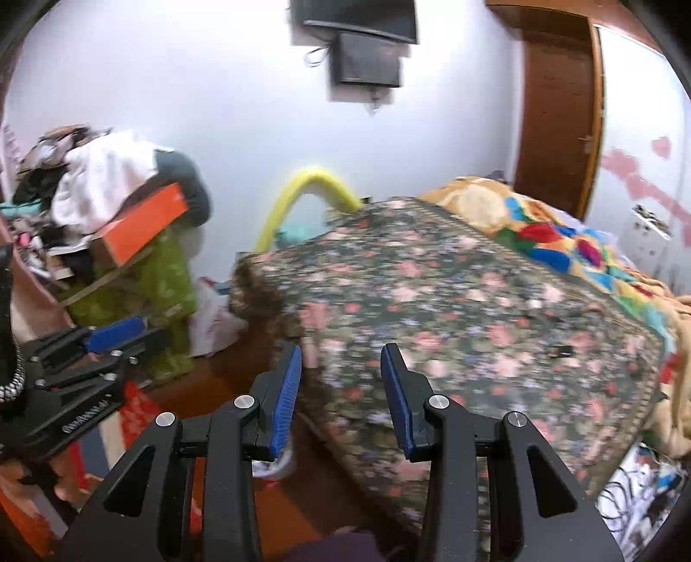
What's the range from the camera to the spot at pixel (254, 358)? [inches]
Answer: About 40.2 in from the camera.
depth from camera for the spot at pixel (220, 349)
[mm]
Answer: 1044 mm, roughly.
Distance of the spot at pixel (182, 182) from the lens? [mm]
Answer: That's 715 mm.
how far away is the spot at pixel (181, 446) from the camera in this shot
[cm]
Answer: About 6.6 cm from the camera.
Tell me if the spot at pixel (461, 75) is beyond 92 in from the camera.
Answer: No.
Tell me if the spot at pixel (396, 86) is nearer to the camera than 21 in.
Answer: No.
